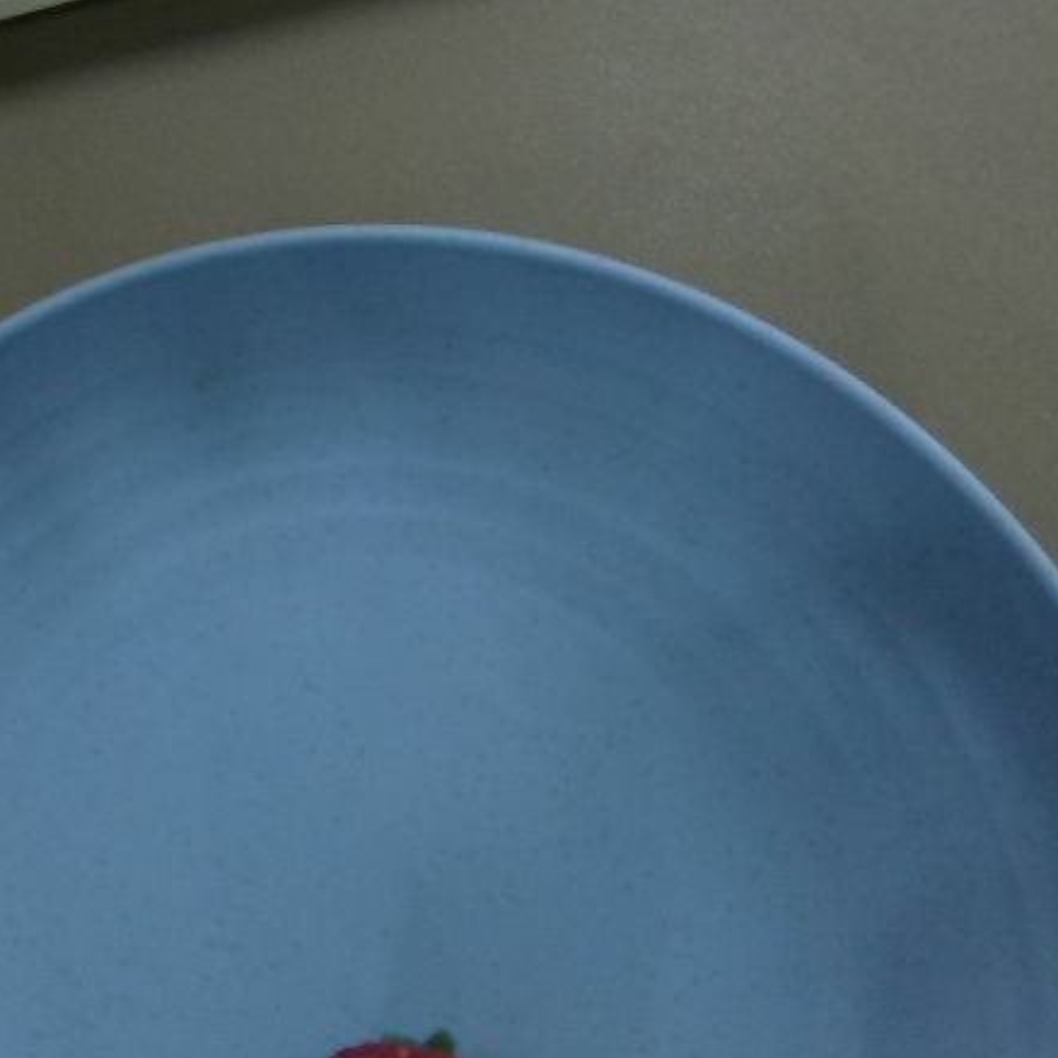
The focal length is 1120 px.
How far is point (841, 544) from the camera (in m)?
0.162
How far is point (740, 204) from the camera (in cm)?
19.0
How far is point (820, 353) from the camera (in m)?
0.181
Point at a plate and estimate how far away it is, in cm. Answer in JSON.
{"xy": [339, 636], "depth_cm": 17.9}
